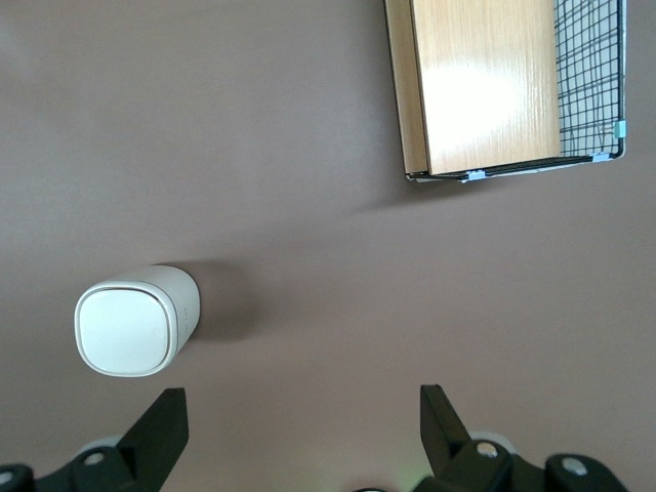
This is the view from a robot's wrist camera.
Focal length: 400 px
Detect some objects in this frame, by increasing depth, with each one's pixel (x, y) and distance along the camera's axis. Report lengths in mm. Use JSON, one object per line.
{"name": "black wire basket", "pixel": [589, 34], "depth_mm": 403}
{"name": "light wooden board", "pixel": [487, 69], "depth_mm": 442}
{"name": "light wooden board", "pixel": [402, 39], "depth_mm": 546}

